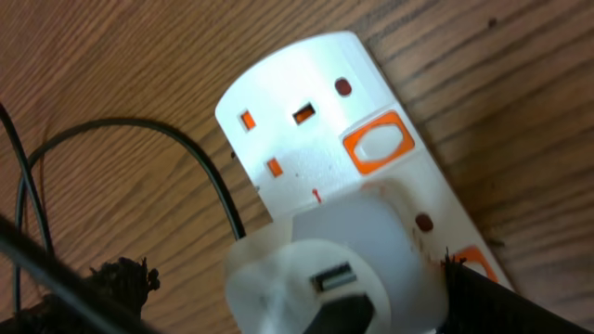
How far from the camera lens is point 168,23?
0.16 metres

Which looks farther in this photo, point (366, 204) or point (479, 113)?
point (479, 113)

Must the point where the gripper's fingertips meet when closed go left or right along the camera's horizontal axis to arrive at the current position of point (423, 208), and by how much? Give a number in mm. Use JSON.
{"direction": "right", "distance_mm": 44}

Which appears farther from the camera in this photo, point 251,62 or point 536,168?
point 251,62

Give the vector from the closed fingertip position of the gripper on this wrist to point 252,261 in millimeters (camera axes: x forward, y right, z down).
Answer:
(-3, -12, -6)

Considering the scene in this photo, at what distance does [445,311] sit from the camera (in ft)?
0.27

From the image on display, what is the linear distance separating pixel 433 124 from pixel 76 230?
0.25 m

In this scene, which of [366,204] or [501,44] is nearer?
[366,204]

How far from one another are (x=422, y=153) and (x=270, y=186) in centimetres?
5.9

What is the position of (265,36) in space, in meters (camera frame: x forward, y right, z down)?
(0.141, -0.013, -0.061)

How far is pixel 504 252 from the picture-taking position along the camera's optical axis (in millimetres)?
116

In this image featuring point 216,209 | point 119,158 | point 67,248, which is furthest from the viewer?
point 67,248

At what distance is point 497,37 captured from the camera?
107 millimetres

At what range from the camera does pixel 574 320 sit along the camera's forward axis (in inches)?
4.37

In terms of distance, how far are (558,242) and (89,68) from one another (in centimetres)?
25.8

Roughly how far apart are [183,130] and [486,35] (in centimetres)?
14.8

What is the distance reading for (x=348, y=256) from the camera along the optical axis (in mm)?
78

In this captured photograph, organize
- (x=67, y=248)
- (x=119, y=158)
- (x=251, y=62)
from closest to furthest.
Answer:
(x=251, y=62), (x=119, y=158), (x=67, y=248)

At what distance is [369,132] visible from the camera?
106mm

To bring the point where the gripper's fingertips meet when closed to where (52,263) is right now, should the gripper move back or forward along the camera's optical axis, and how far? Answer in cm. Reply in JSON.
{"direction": "back", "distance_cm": 4.0}

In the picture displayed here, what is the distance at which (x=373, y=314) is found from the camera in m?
0.08

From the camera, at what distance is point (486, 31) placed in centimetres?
10.8

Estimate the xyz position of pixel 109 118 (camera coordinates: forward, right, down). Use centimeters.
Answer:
(19.0, -11.7, -3.0)

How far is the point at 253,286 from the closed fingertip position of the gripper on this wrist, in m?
0.01

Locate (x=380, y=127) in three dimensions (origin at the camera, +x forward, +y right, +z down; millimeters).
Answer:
(106, 30, -13)

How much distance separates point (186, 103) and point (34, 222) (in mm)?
188

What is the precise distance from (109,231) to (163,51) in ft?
0.42
